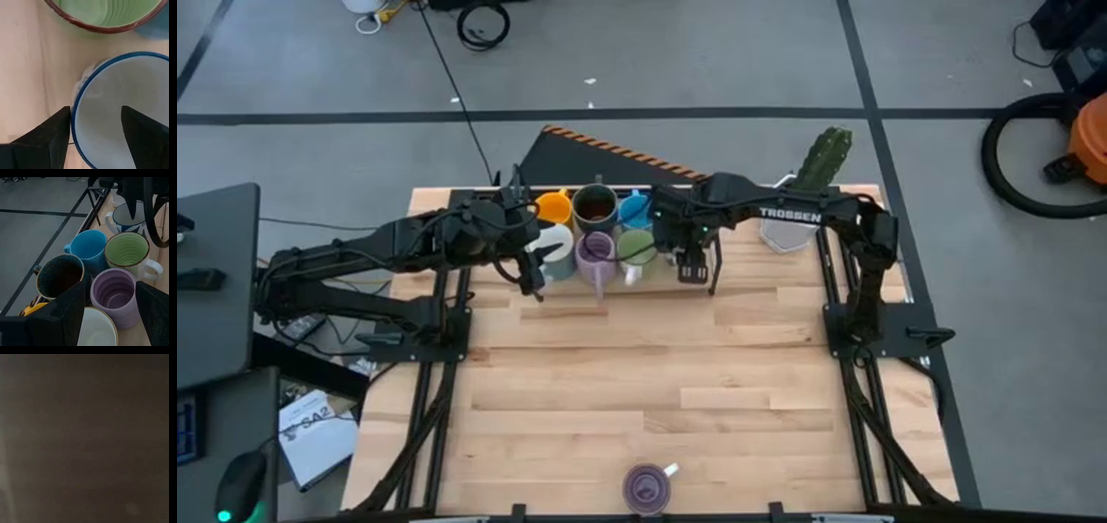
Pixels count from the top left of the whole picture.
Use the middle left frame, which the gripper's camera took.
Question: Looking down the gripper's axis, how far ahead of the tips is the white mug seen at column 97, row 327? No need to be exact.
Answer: 3 inches

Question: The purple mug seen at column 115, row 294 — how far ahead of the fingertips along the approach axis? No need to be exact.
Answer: 7 inches

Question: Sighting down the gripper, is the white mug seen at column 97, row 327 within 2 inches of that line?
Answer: nope

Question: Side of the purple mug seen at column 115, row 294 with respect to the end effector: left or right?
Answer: right

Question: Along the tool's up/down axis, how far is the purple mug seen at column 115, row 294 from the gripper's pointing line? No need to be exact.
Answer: 4 inches down

